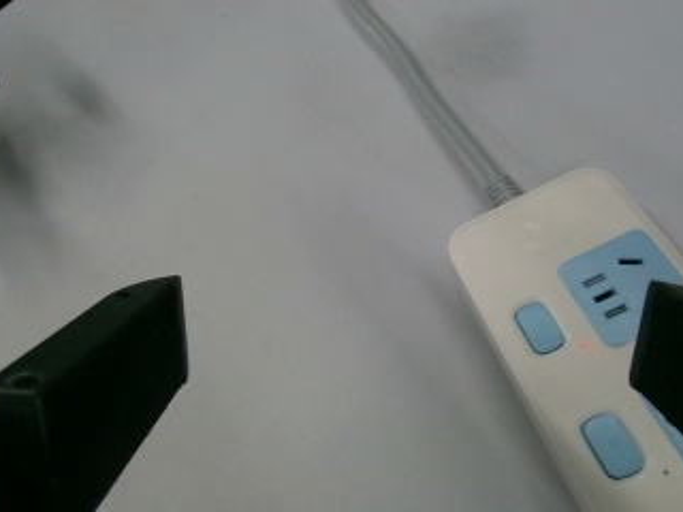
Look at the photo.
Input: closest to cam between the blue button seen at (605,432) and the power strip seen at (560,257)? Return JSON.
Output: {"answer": "blue button"}
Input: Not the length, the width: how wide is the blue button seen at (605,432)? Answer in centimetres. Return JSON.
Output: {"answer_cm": 1.2}
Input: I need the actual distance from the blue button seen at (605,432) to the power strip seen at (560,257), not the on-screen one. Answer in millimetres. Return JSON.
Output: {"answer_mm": 60}
